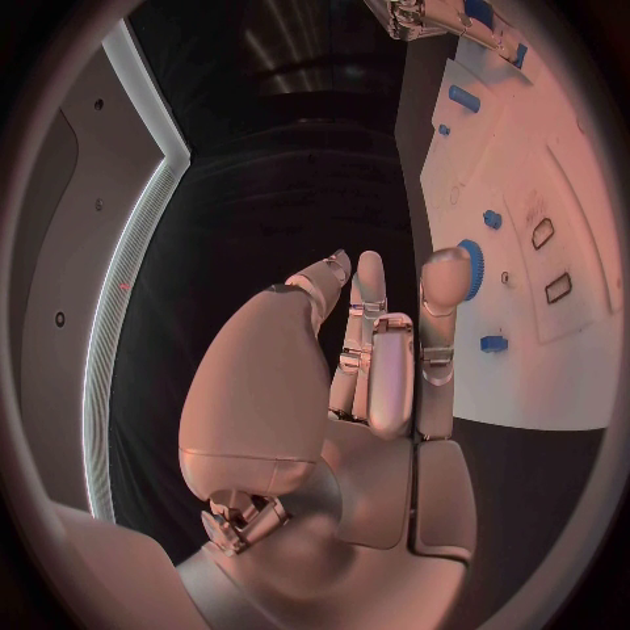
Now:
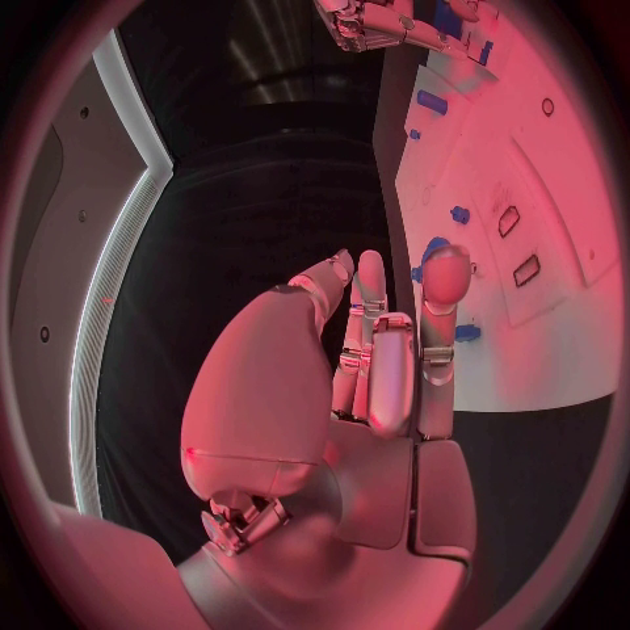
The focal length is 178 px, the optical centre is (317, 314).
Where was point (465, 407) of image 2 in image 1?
[484, 419]
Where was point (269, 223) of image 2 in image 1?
[288, 214]
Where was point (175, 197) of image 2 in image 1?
[192, 186]
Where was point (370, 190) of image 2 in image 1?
[391, 184]
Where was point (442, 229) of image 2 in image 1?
[472, 232]
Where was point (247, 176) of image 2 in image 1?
[265, 166]
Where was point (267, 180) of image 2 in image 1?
[286, 170]
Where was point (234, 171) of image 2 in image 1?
[252, 160]
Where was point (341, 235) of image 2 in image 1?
[361, 228]
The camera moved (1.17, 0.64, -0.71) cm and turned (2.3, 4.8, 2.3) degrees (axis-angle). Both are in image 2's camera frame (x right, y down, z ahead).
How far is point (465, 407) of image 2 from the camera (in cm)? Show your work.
Same point in image 1: (484, 419)
Lens distortion: too large to triangulate
Depth ≈ 13.9 cm
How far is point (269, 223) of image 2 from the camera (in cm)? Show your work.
Same point in image 1: (288, 214)
Lens distortion: too large to triangulate
Depth ≈ 72.3 cm
